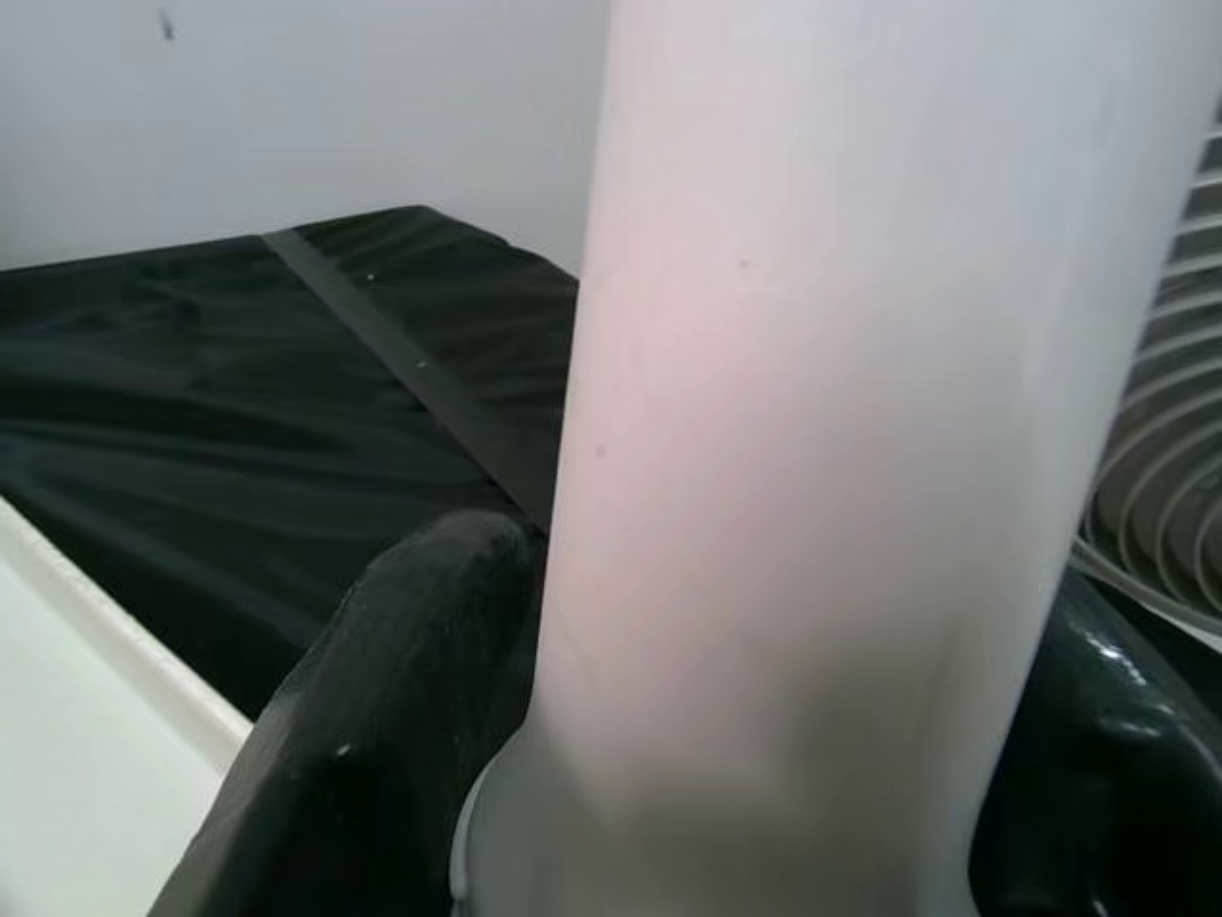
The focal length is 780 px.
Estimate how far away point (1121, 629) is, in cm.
6.2
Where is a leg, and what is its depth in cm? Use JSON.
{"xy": [820, 381], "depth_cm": 5.2}
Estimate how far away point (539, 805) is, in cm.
6.5
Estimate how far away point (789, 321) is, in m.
0.05
